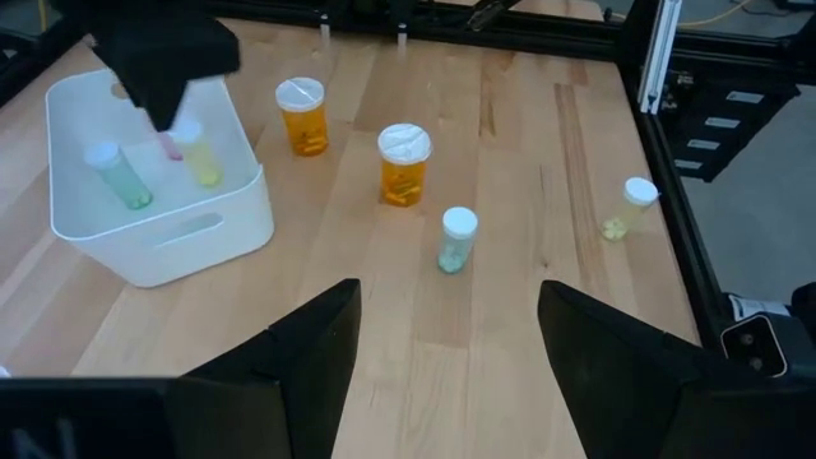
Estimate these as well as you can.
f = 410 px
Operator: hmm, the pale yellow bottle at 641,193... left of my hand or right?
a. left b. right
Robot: b.
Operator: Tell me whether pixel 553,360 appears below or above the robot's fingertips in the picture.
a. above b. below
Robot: b.
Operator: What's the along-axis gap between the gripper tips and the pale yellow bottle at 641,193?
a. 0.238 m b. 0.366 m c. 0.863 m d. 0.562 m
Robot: a.
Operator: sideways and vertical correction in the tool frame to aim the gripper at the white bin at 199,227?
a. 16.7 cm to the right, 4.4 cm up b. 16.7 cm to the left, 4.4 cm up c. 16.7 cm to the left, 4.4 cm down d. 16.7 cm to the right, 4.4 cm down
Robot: c.
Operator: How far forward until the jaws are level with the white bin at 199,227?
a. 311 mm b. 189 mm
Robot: b.
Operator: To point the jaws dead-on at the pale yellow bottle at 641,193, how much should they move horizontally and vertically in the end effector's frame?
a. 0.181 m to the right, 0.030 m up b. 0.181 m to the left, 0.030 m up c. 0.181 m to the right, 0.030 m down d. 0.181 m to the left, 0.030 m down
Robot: c.
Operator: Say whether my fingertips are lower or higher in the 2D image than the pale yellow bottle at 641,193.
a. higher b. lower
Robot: b.
